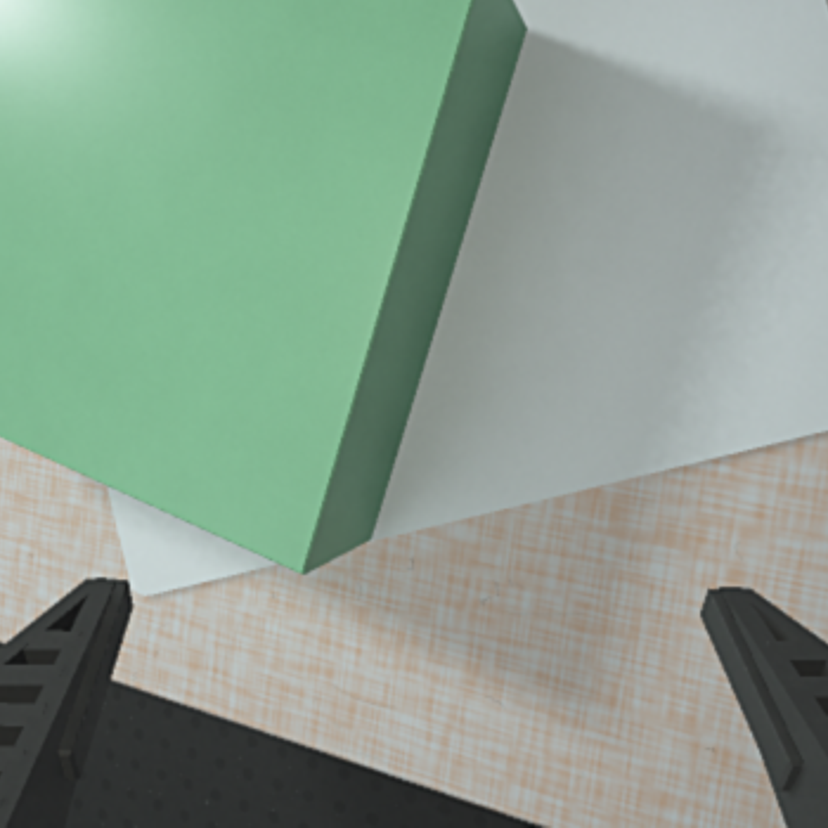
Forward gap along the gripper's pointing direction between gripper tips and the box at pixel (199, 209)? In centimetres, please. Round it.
Roughly 18 centimetres ahead of the tips.

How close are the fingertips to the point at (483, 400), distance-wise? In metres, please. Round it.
It measures 0.18 metres.

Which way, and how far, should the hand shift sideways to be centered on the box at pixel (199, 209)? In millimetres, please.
Looks like 66 millimetres left.

